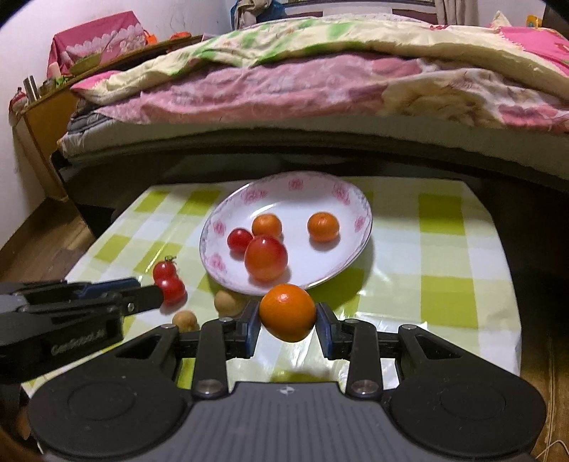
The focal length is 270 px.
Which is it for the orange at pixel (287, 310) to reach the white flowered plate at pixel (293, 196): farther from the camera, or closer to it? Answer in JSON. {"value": "farther"}
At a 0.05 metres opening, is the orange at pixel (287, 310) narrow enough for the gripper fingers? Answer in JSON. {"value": true}
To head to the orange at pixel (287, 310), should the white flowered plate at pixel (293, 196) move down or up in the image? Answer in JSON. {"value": "down"}
